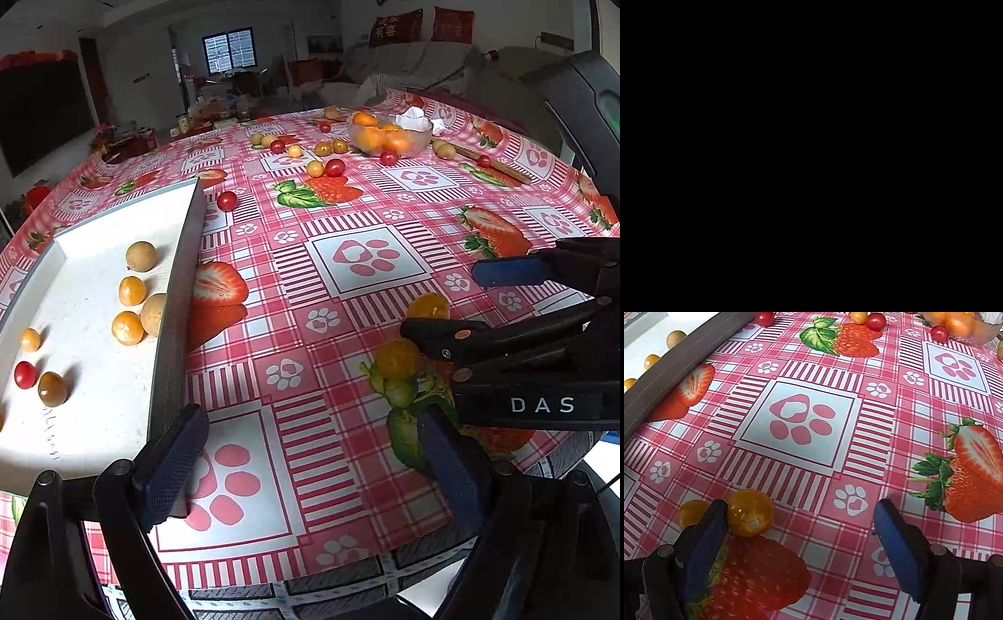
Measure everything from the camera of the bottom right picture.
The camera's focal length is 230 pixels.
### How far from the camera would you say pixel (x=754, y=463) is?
140 mm.

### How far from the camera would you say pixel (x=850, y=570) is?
109 mm.

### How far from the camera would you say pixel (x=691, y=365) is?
186 mm.

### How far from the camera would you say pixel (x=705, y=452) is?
145 mm.

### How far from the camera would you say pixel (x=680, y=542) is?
77 mm.

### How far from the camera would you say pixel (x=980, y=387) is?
176 mm.

